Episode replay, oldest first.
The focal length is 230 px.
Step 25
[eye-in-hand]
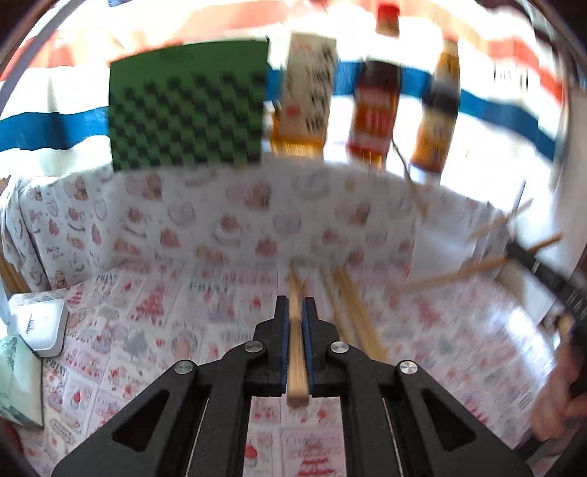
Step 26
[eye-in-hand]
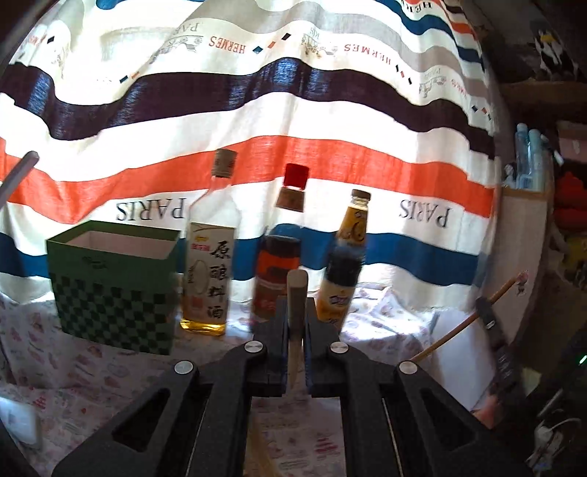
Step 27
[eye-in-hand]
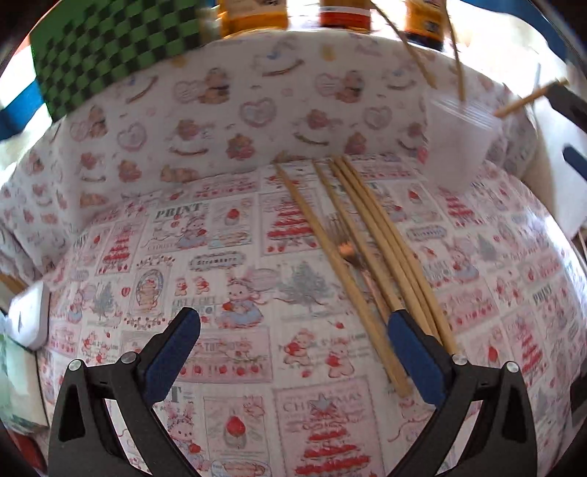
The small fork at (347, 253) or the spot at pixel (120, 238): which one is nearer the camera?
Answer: The small fork at (347, 253).
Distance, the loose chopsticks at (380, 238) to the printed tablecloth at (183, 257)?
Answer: 15.6cm.
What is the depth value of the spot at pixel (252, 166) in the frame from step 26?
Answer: 28.5cm.
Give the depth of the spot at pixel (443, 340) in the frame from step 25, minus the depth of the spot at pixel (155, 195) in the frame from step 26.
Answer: -8.8cm.
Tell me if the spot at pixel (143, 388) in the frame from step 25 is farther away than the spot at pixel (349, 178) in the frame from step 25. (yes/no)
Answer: No.
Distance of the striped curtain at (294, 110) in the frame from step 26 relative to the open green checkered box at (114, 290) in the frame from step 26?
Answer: 33.4cm.
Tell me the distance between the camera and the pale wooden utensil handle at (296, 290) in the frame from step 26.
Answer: 9.1cm.
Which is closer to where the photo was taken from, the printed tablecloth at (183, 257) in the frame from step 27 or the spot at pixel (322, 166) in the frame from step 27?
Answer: The printed tablecloth at (183, 257) in the frame from step 27.
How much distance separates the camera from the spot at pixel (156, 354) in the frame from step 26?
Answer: 24.3cm.
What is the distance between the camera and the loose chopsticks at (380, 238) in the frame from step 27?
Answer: 16.3cm.
